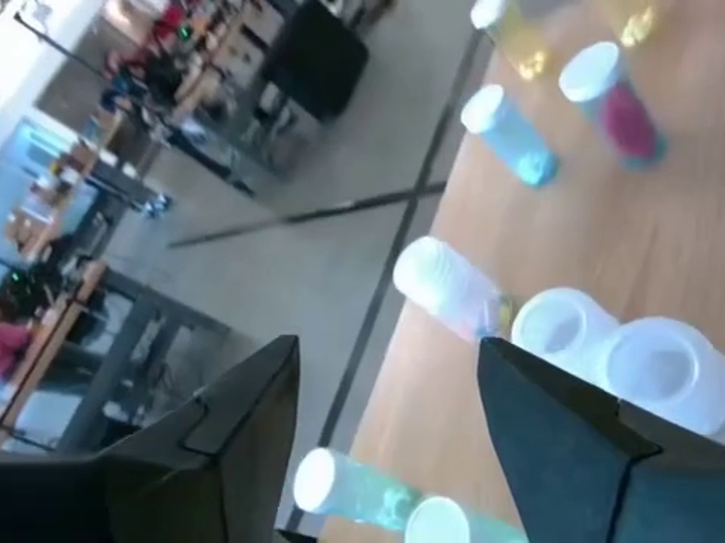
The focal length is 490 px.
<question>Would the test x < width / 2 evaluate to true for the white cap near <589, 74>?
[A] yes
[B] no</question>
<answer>B</answer>
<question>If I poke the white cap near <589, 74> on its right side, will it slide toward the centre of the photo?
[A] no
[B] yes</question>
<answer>B</answer>
